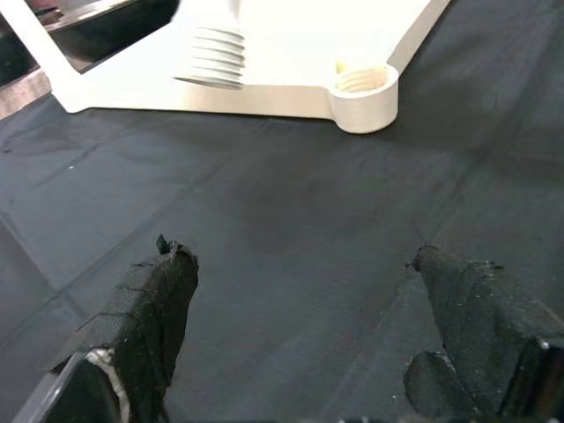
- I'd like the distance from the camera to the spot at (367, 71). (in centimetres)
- It's about 29.8 cm away.
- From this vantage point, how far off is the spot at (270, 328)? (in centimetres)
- About 18.8 cm.
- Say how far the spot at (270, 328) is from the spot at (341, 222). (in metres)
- Straight line: 0.081 m.
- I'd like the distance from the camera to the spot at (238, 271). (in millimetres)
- Approximately 223 mm.
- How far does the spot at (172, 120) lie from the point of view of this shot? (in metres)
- That's 0.424 m.
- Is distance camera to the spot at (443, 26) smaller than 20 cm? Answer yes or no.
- no
